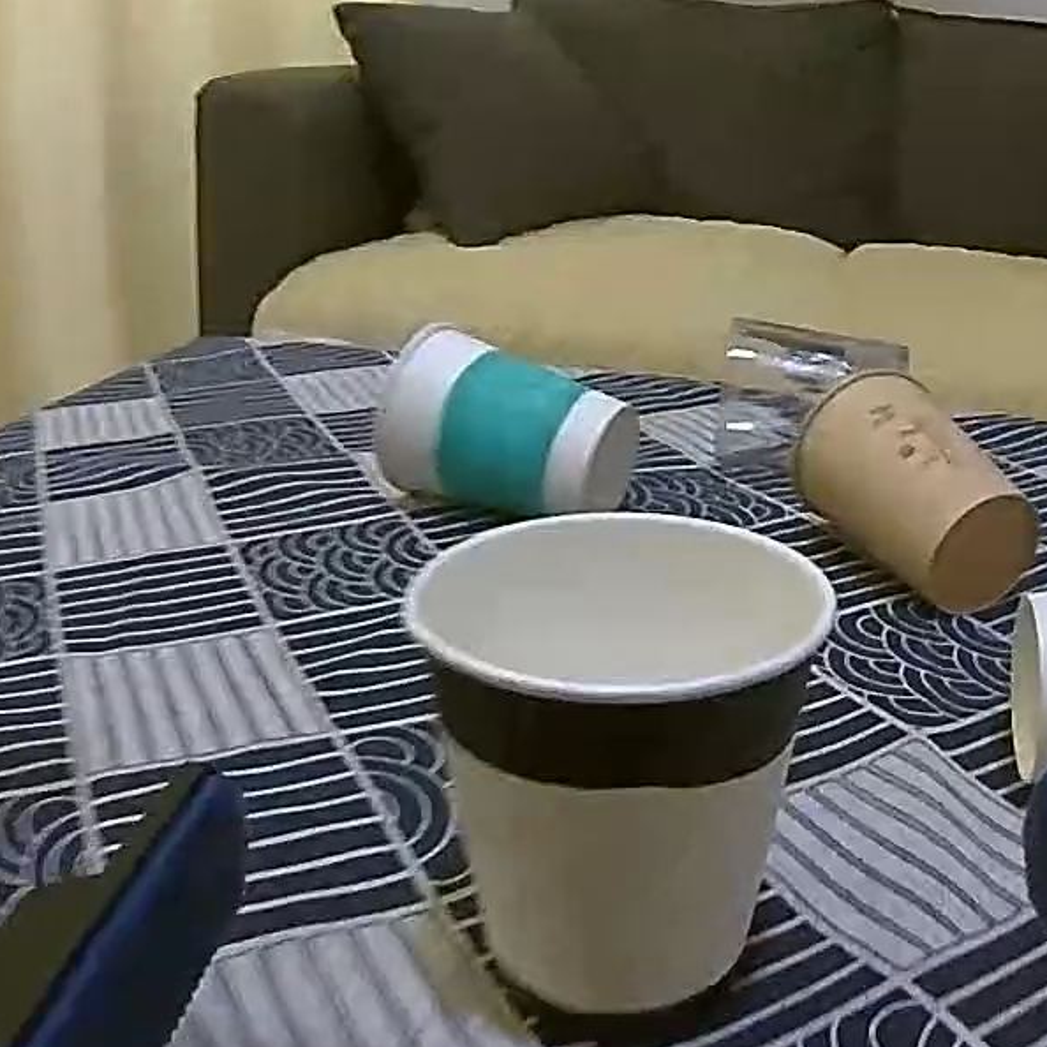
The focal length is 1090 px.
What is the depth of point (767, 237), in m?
1.262
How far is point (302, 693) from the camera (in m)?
0.318
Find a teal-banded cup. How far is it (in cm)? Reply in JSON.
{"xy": [497, 430], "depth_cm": 42.4}
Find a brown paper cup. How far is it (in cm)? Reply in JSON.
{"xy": [889, 471], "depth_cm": 38.9}
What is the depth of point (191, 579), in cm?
38.7
